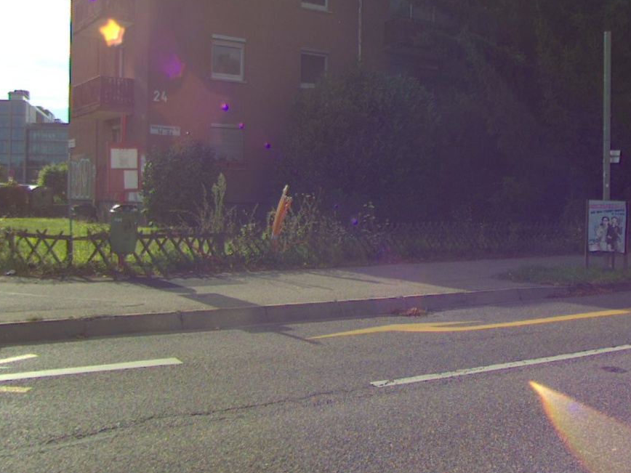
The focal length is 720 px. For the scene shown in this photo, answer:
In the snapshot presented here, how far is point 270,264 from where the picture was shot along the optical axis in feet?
38.5

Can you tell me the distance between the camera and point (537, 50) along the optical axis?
61.1 feet

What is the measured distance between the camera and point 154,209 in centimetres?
1913

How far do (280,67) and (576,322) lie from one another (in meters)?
18.3

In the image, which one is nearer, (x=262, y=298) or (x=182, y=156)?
(x=262, y=298)

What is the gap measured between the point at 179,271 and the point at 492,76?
36.6 ft

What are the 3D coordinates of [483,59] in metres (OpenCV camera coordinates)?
(4.33, -4.38, 18.16)

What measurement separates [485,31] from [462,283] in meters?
14.4

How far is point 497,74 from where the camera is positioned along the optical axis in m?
19.5

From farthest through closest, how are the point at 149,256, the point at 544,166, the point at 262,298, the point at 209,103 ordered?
the point at 209,103, the point at 544,166, the point at 149,256, the point at 262,298

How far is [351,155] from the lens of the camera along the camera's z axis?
19.9m

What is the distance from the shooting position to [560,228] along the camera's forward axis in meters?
16.4

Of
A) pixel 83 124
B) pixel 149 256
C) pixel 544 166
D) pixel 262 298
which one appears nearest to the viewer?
pixel 262 298

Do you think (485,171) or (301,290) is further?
(485,171)

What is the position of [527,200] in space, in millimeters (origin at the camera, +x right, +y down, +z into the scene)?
(6107, -1020, 20620)

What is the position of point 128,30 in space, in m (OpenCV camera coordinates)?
(-6.07, -6.41, 22.78)

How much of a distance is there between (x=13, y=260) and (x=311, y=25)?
1664 cm

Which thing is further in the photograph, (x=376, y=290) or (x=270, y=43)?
(x=270, y=43)

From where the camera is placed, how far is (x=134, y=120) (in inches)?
882

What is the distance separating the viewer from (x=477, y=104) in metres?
19.1

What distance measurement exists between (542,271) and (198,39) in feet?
49.7

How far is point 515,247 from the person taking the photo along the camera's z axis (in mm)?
15339

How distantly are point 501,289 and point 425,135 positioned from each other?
11.0m
